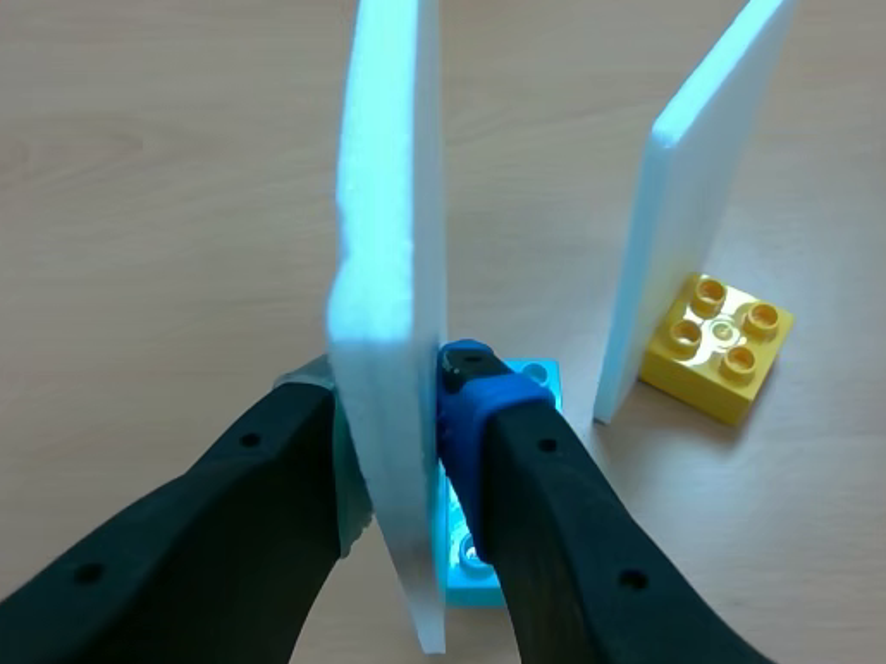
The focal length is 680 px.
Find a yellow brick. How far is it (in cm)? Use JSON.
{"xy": [716, 344], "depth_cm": 19.2}
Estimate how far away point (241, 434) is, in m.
0.09
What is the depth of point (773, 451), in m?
0.20
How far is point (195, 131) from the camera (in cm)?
30.0
